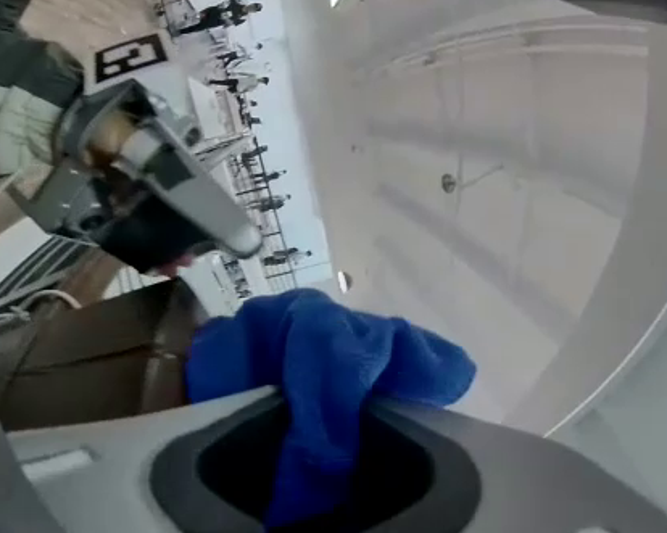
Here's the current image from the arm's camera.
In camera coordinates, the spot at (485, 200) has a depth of 2.6m.
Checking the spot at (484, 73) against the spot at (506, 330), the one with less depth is the spot at (484, 73).
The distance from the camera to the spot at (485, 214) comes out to 2.6m.
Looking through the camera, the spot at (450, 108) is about 2.6m away.
